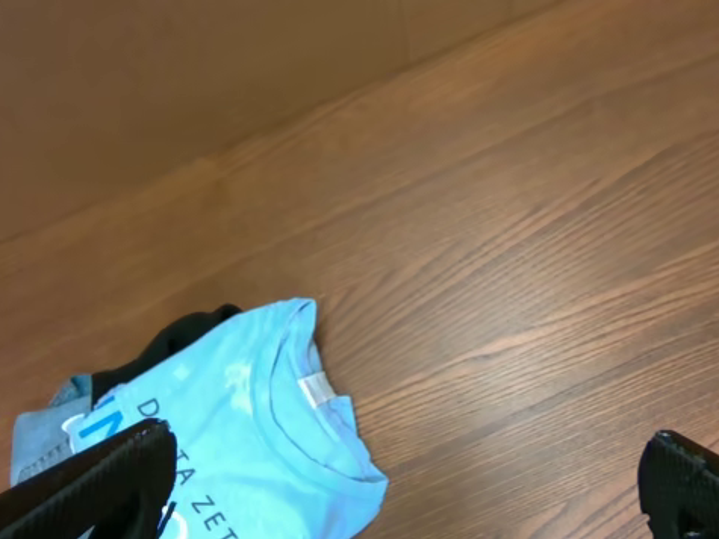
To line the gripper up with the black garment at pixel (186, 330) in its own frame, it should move 0.201m left and 0.166m down.
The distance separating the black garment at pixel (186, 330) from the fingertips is 0.396m.
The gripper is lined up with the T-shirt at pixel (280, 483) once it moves 0.107m left and 0.258m down.
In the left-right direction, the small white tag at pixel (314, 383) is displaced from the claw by 0.090m left.
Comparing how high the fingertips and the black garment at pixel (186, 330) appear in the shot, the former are lower.
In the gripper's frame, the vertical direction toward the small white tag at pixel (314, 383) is down.
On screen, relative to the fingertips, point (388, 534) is lower.
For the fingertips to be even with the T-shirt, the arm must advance 0.213m.
